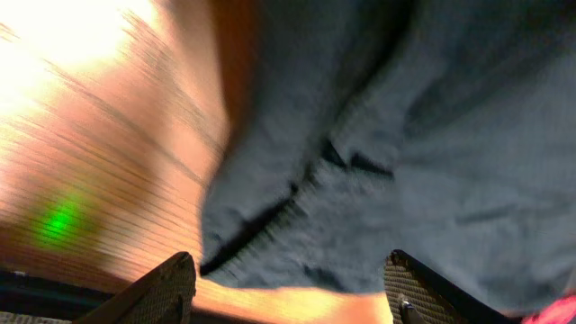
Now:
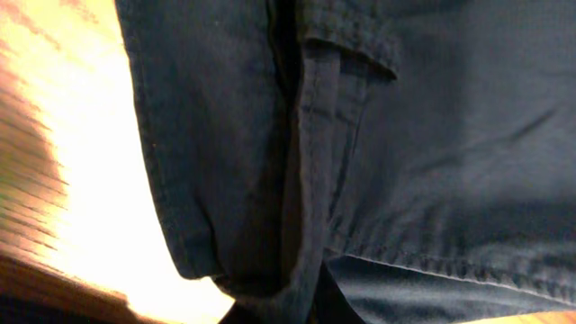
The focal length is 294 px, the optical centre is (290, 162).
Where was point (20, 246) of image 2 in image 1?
[126, 274]
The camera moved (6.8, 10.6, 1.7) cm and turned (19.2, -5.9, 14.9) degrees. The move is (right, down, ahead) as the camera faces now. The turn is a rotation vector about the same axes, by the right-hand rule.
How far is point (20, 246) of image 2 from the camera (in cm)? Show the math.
In image 1: (126, 274)
Lens distortion: small
Without the rotation = (126, 274) rotated by (-19.2, 5.9, -14.9) degrees = (184, 444)
Disparity in y = 444 - 246 = 198 px
Pixels from centre = 444 - 162 = 282 px
Depth = (focal length * move down - pixels from centre * move ahead) / disparity = (294 * 10.6 - 282 * 1.7) / 198 = (3116.4 - 479.4) / 198 = 2637 / 198 = 13.3 cm
